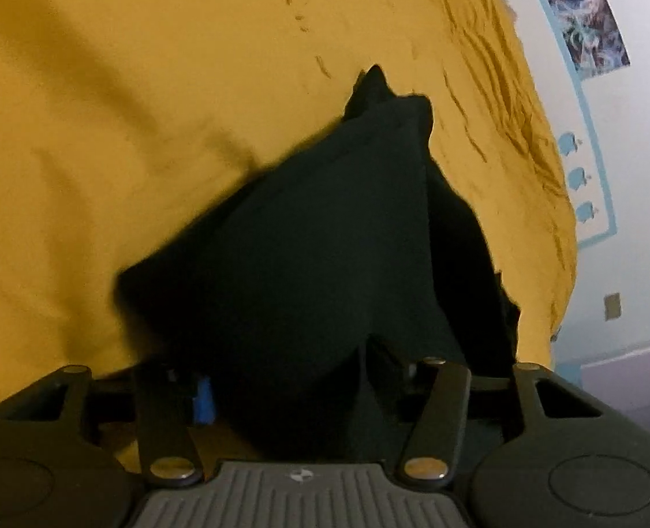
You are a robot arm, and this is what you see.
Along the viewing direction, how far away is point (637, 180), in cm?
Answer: 160.2cm
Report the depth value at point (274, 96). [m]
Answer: 0.187m
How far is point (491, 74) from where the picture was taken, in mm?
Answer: 1248mm
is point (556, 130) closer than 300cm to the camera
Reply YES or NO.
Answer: YES
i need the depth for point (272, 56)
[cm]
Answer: 19.2cm
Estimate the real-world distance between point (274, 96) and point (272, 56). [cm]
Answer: 2.5cm
